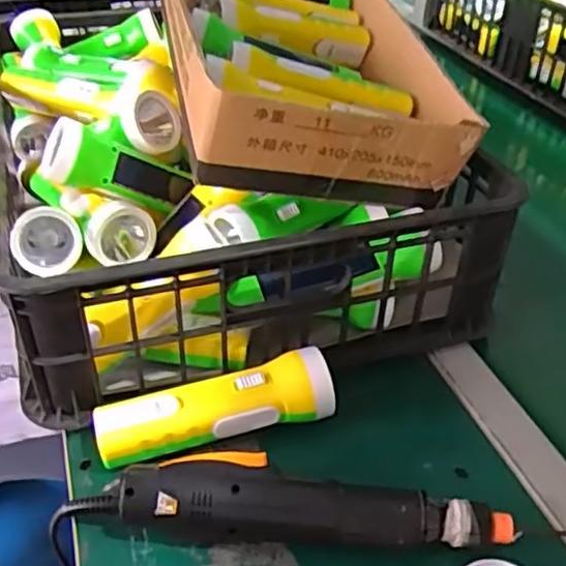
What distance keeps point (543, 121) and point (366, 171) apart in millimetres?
674

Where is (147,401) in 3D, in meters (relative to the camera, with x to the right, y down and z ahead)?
(-0.097, 0.085, 0.487)

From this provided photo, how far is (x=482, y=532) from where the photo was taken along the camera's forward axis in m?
0.43

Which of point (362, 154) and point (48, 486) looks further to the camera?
point (48, 486)

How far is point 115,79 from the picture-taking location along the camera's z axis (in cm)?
68.7

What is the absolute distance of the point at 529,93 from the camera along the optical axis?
3.569 ft

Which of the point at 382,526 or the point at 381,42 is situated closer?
the point at 382,526

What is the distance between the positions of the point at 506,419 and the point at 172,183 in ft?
1.13

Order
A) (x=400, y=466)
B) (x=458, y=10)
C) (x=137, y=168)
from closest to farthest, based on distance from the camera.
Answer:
(x=400, y=466) → (x=137, y=168) → (x=458, y=10)

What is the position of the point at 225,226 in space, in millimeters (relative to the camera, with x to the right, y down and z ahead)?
(-47, -46, 555)

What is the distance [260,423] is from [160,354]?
10.1 cm

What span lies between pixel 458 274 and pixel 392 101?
168mm

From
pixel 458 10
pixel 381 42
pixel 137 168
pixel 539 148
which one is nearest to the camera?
pixel 137 168

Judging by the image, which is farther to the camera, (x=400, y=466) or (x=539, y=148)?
(x=539, y=148)

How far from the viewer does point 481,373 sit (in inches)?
22.59

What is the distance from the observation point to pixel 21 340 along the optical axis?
18.02 inches

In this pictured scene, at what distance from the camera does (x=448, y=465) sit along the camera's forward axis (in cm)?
49.4

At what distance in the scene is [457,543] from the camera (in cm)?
42.2

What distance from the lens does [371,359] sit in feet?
1.91

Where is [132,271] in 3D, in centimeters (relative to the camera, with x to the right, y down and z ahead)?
(-9.6, -0.7, 43.5)

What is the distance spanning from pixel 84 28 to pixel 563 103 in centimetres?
69.9

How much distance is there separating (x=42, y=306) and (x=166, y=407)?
113 millimetres

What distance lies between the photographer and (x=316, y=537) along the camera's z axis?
1.405 ft
